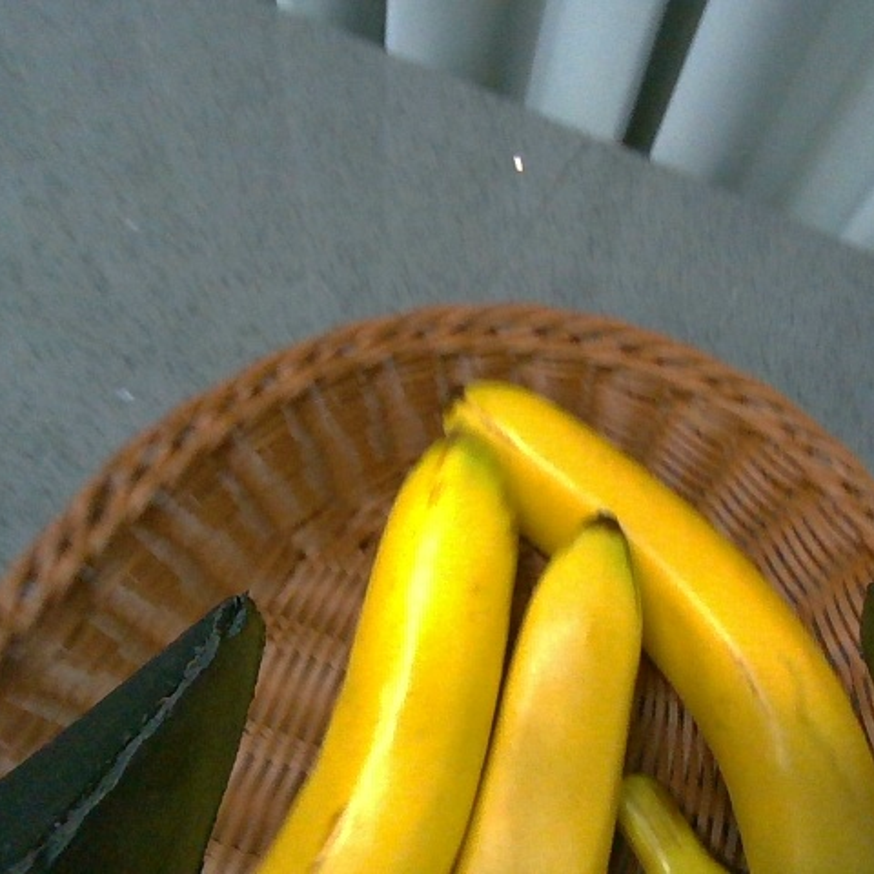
State the distance between the gripper fingertips and the apple basket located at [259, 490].
14.6 centimetres
Compute the left/right, up/down and forward/back components of the move to the largest banana located at [385, 800], in the hand frame.
left: 2.8 centimetres, down: 6.9 centimetres and forward: 1.7 centimetres
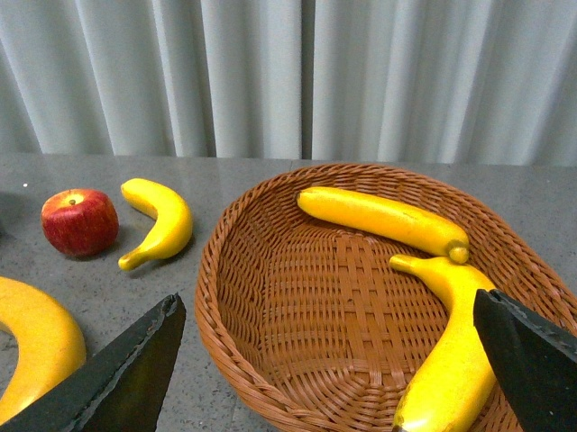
State the distance between the gripper fingertips and the apple basket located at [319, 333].
19.2 centimetres
Compute the left/right, up/down and forward/back components of the move to the largest banana located at [444, 400], in the hand frame.
right: 7.4 centimetres, down: 10.8 centimetres and forward: 4.0 centimetres
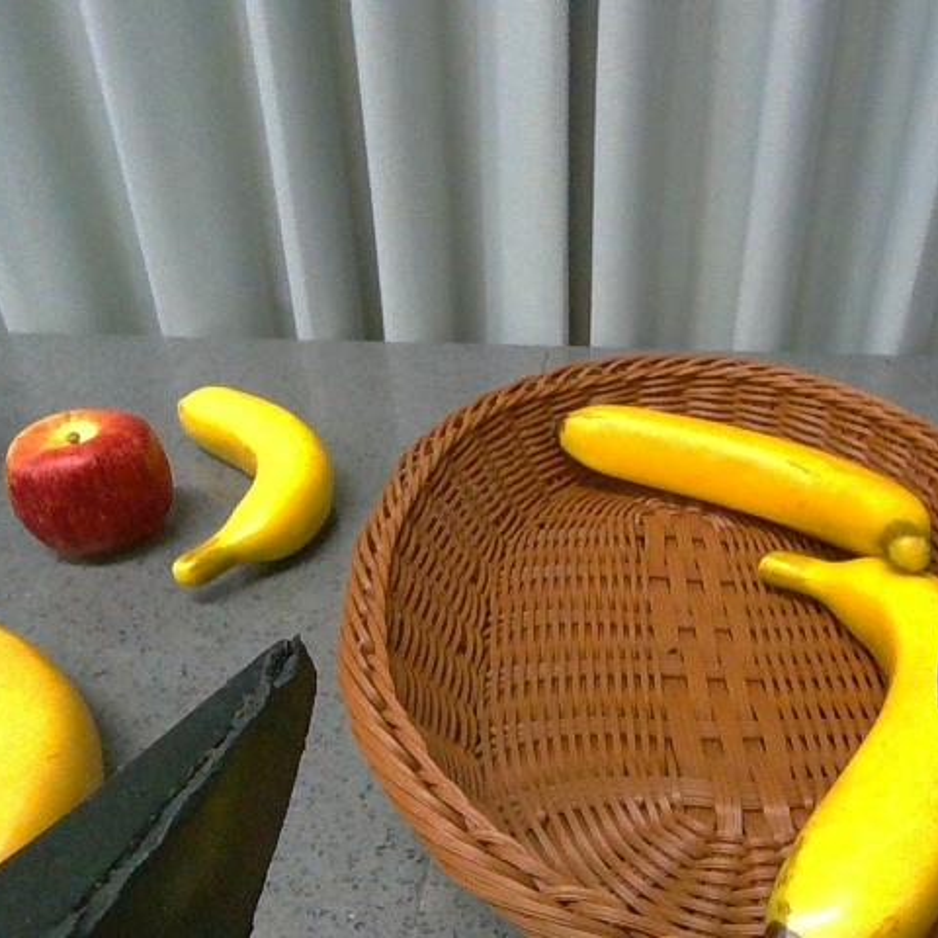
State the distance between the gripper fingertips and the largest banana located at [880, 858].
13.9 centimetres
Compute the left/right, up/down and forward/back components of the move to the apple basket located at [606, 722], in the hand frame.
right: 1.6 centimetres, down: 14.8 centimetres and forward: 12.4 centimetres
